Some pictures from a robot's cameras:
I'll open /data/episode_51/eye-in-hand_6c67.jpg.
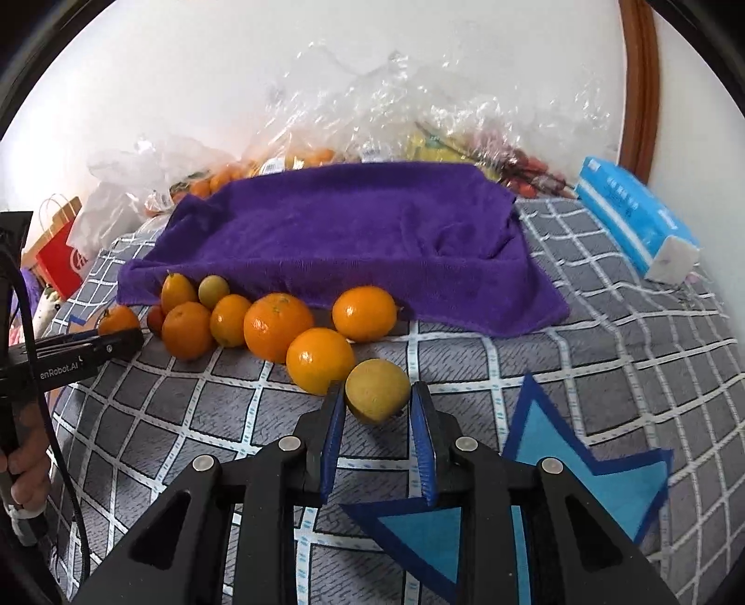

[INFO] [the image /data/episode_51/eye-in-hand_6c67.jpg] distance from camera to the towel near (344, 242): 9.4in
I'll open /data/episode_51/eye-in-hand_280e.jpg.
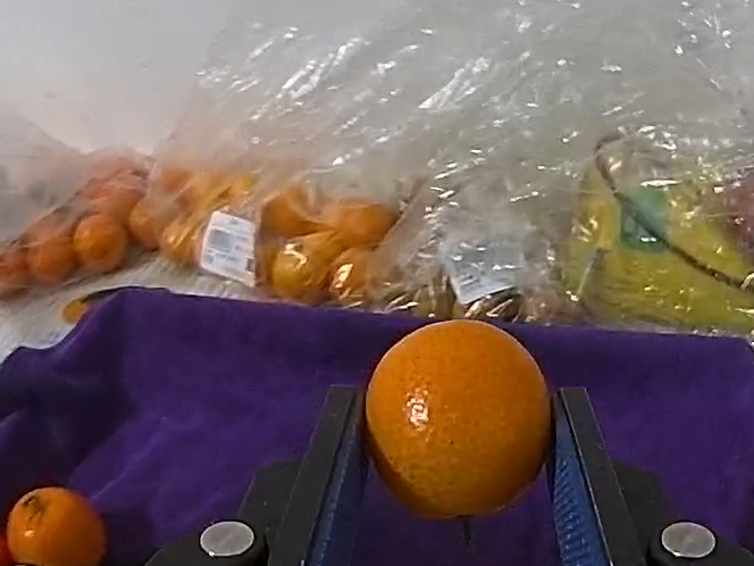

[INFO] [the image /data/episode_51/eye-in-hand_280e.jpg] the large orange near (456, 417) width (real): 1.2in
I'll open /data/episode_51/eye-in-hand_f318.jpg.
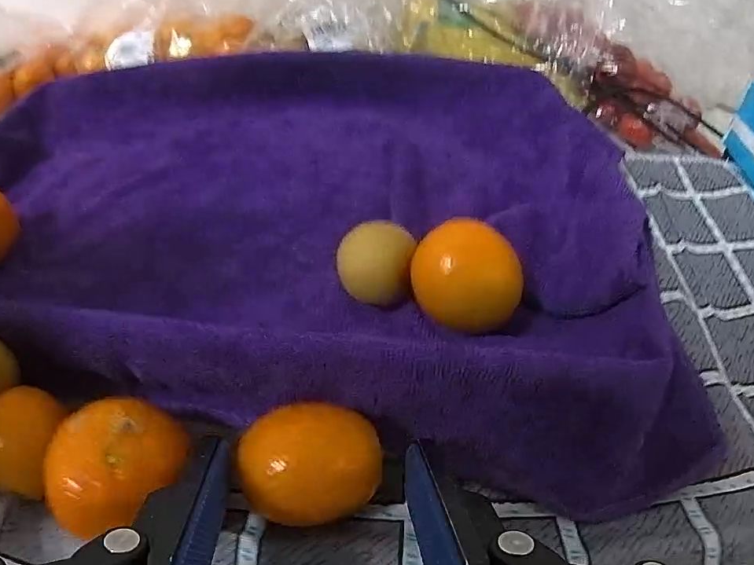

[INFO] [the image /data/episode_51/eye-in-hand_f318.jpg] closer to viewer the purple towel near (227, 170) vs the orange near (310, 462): the orange
